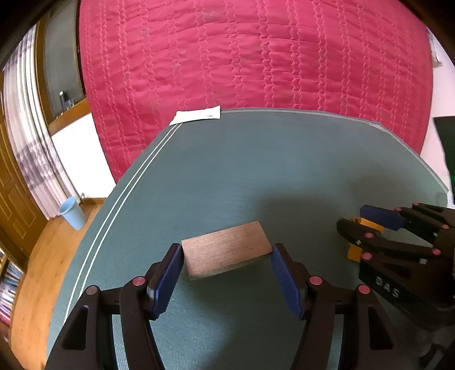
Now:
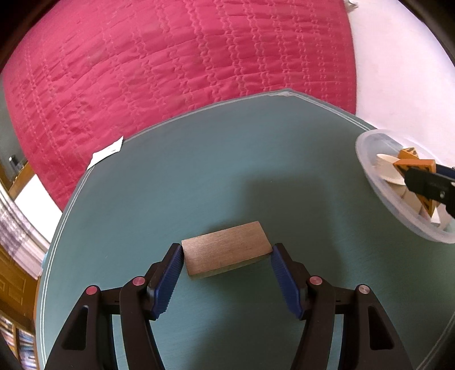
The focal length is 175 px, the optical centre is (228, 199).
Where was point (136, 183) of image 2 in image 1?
[274, 161]
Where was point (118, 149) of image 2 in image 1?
[216, 116]
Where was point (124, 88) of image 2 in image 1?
[235, 58]
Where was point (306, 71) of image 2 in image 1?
[394, 111]
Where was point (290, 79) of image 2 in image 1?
[381, 114]
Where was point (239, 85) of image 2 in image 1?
[341, 103]
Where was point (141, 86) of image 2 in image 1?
[254, 64]
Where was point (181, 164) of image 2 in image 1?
[325, 161]
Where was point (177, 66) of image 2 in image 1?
[295, 61]
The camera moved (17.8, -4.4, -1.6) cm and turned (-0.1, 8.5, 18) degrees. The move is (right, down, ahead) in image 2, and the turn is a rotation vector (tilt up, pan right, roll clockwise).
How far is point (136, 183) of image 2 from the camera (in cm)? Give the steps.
Match in image 1: (274, 161)
Lens distortion: too large to triangulate
Depth by eye ≈ 28.7 cm
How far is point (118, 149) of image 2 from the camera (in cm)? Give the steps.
Match in image 1: (216, 116)
Lens distortion: too large to triangulate
Depth by eye ≈ 45.3 cm
